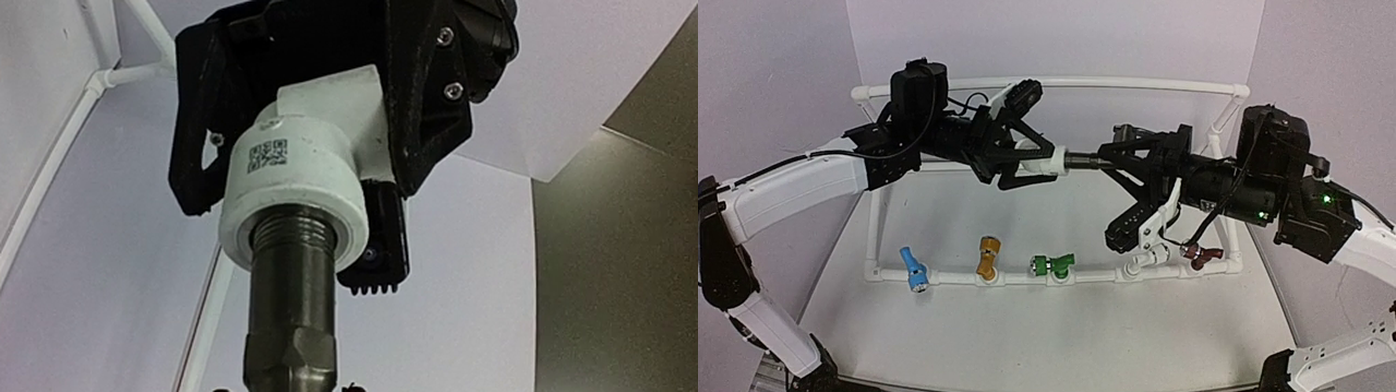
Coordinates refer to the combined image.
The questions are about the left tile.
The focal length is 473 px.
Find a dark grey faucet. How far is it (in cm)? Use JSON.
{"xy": [289, 333], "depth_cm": 9.1}
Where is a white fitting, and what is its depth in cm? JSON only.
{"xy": [300, 174], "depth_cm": 11.2}
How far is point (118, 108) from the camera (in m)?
0.901
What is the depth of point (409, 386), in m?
0.690
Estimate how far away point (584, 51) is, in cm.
68.6
